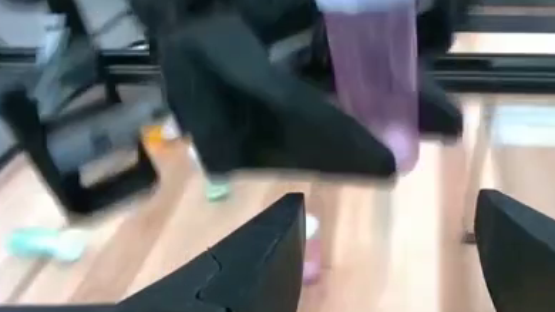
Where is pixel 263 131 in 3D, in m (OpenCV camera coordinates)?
(-0.004, -0.008, 0.154)

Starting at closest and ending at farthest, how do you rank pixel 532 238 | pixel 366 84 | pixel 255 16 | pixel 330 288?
pixel 532 238 → pixel 366 84 → pixel 255 16 → pixel 330 288

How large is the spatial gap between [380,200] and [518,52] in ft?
1.180

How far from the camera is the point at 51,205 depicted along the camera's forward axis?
52.0 centimetres

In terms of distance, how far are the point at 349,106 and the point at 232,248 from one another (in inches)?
2.36

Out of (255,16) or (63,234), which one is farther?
(63,234)

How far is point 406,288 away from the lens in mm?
372

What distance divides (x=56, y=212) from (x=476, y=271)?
0.416 meters

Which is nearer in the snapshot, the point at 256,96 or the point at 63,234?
the point at 256,96

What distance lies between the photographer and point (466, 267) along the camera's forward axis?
1.234ft

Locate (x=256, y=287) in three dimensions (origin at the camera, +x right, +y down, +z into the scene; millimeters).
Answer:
(-3, 20, 72)

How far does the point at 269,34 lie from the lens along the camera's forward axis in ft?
0.589

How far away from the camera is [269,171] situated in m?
0.162

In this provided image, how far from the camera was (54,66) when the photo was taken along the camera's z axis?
6.08 inches

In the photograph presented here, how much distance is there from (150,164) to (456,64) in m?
0.524

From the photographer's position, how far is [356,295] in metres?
0.376

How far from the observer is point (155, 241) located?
460 millimetres

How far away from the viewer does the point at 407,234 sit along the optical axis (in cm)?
41.5

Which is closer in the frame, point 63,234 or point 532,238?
point 532,238

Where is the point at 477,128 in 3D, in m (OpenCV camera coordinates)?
(0.236, -0.031, 0.514)

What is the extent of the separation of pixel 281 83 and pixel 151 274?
33.5cm

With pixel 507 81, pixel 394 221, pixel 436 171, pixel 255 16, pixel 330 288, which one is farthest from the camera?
pixel 507 81

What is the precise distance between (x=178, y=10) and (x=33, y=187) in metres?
0.450
